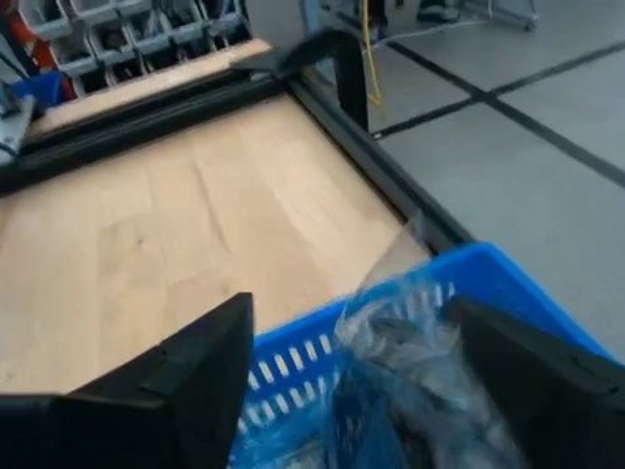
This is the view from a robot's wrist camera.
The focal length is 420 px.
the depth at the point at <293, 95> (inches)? 16.1 inches
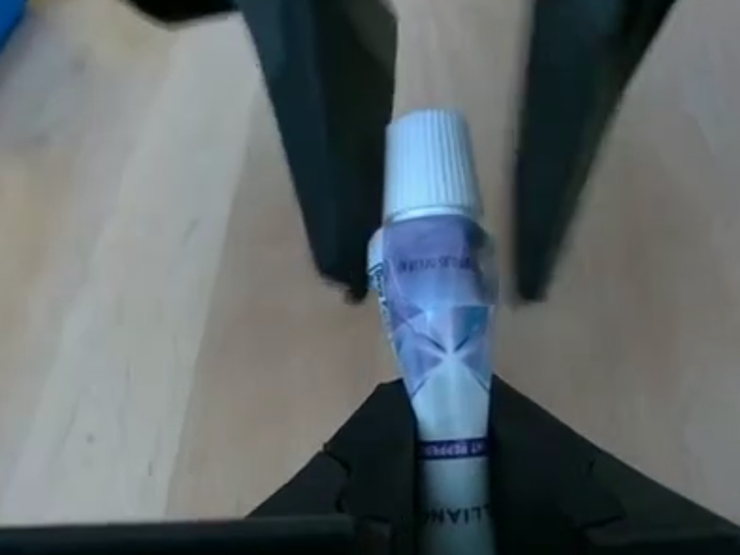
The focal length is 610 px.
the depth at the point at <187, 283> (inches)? 6.6 inches
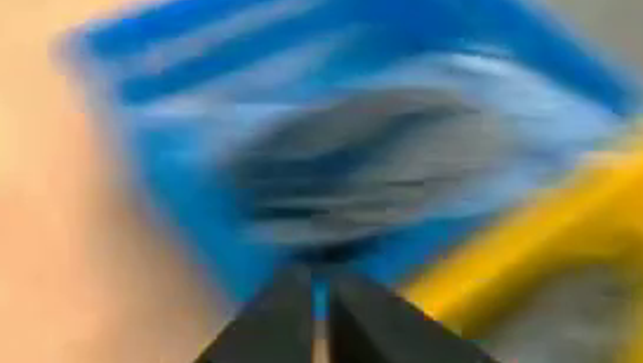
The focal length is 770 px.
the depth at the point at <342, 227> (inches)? 7.9 inches
